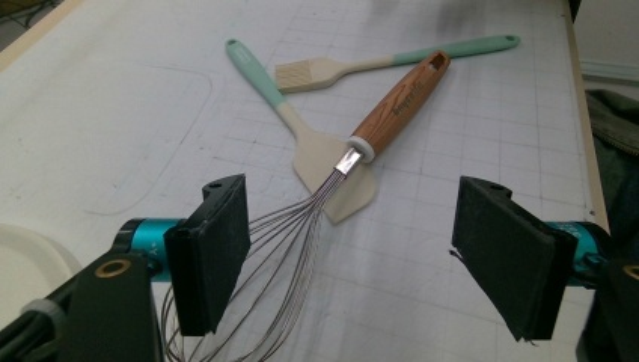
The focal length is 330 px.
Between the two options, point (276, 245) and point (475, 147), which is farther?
point (475, 147)

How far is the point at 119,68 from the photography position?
0.997 feet

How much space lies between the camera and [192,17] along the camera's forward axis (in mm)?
340

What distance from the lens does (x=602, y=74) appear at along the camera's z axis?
1.111 m

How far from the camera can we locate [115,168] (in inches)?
9.40

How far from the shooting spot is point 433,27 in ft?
0.957

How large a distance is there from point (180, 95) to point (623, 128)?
0.406m

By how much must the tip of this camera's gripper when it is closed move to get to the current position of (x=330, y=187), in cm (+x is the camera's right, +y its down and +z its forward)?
(-0.3, -0.3, 9.0)

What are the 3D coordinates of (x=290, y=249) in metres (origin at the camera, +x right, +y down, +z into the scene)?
(-0.017, 0.041, 0.193)

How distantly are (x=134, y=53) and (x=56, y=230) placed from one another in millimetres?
185

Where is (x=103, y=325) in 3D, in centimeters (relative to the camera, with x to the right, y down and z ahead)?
(-3.4, 2.3, 5.1)

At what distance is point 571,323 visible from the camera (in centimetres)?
15.9

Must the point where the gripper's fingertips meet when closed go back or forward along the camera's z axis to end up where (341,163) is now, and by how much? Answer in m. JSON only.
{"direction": "forward", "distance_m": 0.087}

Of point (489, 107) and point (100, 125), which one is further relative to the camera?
point (100, 125)

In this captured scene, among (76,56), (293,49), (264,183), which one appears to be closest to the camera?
(264,183)

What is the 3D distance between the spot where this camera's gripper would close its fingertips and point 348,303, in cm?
8.4

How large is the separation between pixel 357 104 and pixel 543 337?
20.1 cm

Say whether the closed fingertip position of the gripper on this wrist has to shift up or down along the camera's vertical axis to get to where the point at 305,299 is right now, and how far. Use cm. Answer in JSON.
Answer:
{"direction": "down", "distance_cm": 5.7}

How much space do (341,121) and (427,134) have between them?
2.44 inches

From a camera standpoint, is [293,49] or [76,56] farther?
[76,56]

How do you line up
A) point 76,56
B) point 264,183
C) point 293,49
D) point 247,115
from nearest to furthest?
point 264,183, point 247,115, point 293,49, point 76,56

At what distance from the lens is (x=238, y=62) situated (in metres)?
0.281

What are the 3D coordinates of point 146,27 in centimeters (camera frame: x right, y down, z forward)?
(-18.0, -15.9, 33.7)

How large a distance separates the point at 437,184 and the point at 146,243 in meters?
0.175

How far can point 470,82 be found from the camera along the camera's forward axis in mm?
252

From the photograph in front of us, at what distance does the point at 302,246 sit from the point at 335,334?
2.01 inches

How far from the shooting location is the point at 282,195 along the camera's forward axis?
21.3cm
